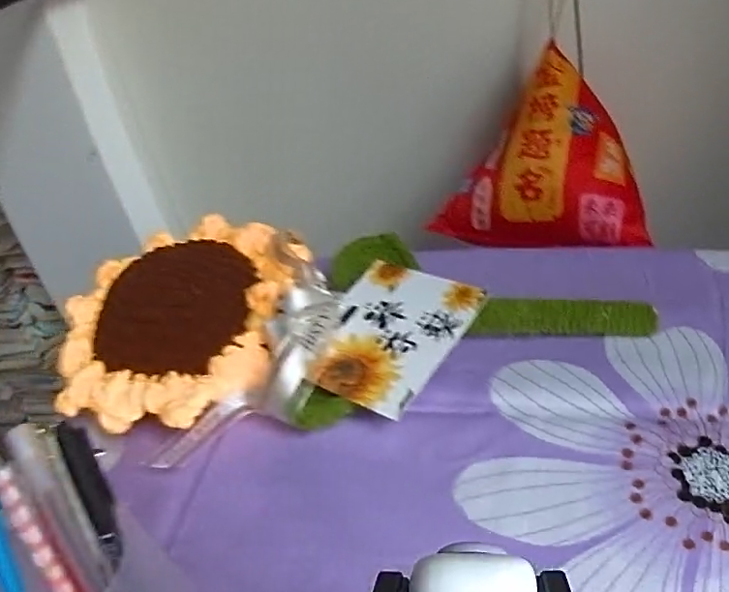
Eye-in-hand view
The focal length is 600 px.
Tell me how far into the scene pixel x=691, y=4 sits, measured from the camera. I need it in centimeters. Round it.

47

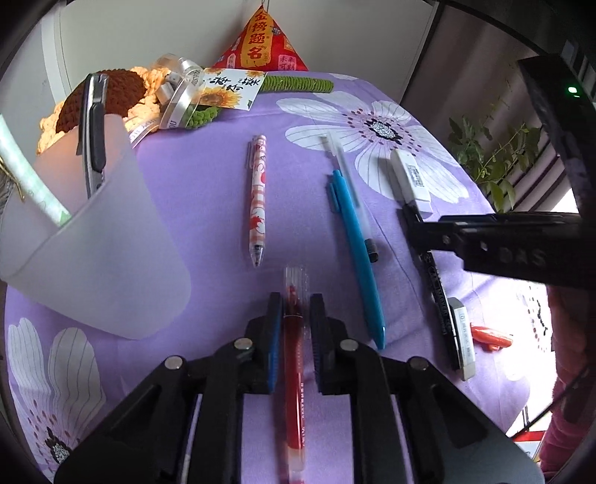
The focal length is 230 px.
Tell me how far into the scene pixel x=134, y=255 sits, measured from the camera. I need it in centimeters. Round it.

7

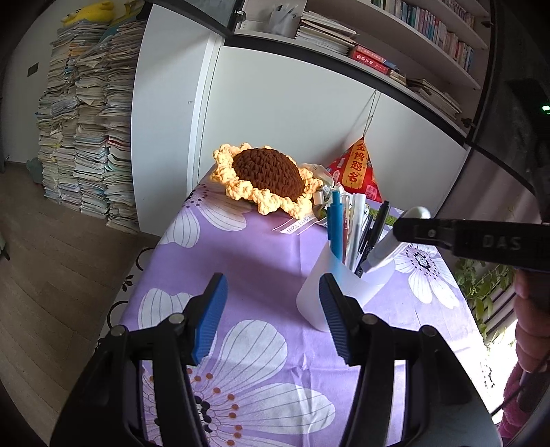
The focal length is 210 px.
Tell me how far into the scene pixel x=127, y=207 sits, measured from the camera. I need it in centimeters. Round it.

79

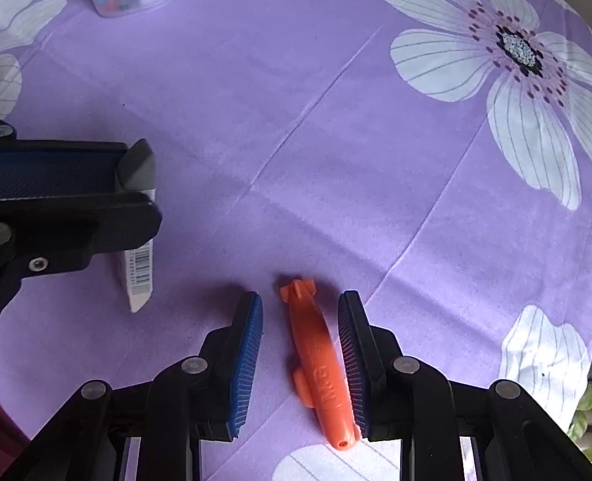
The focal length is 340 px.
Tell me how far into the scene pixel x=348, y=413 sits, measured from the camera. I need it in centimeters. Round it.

11

